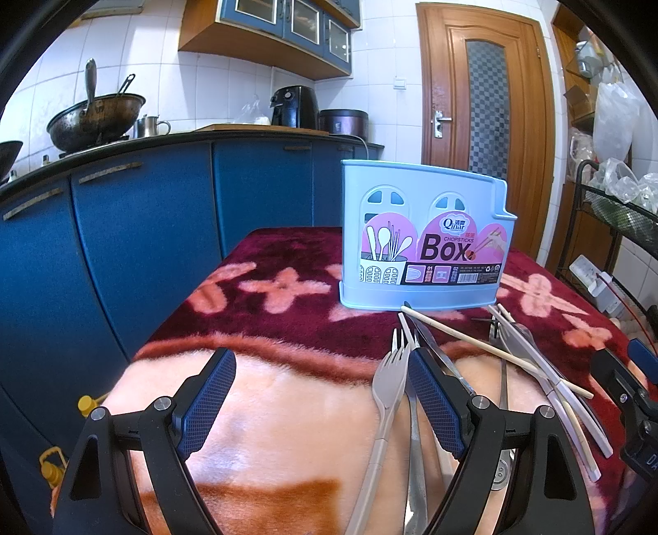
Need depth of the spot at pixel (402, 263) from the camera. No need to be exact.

The camera is 23 cm from the spot at pixel (402, 263).

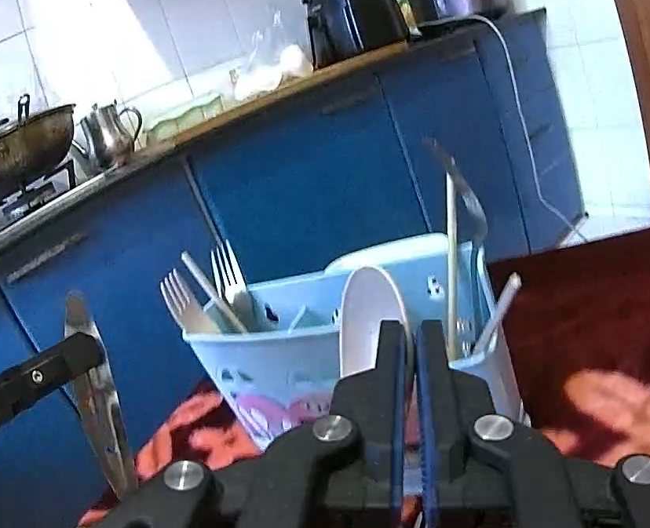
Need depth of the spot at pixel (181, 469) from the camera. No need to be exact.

The camera is 8 cm from the spot at pixel (181, 469).

